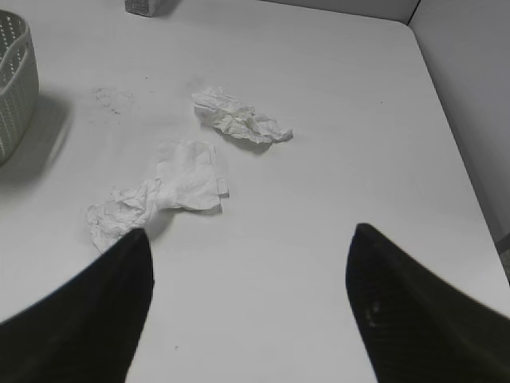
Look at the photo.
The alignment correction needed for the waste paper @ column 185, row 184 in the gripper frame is 6.1 cm left and 9.0 cm down.
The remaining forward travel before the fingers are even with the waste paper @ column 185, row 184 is 24.4 cm.
